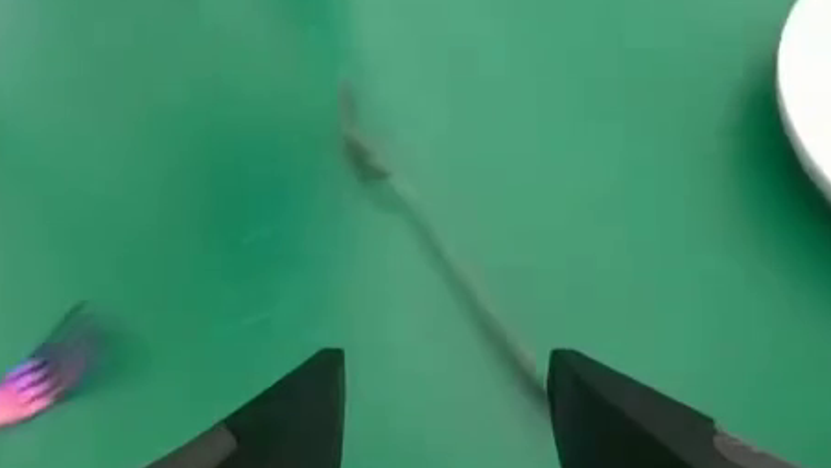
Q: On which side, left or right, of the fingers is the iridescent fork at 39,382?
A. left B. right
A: A
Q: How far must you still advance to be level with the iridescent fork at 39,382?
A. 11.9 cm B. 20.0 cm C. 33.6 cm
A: A
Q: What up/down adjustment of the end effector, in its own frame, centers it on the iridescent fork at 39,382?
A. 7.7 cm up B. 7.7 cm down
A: B
